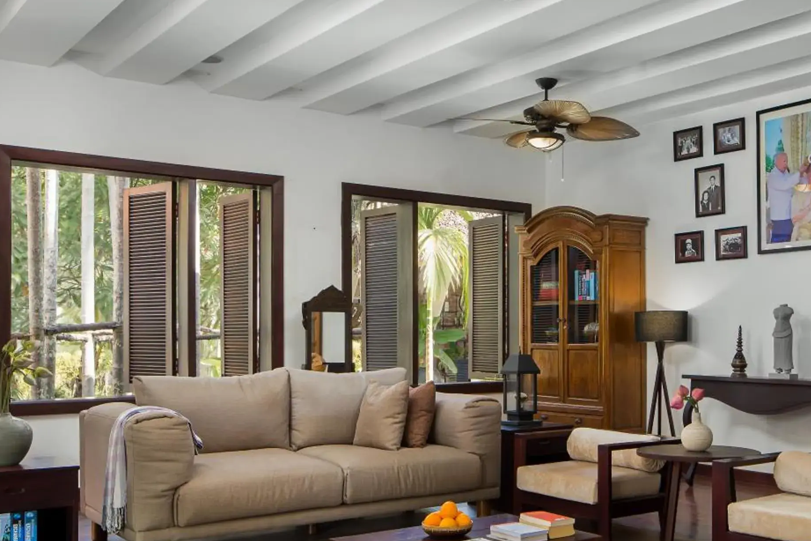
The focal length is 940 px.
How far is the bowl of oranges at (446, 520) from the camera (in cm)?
366.6
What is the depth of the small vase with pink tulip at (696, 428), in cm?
476.2
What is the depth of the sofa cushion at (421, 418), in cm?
541.8
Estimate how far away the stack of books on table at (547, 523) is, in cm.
373.0
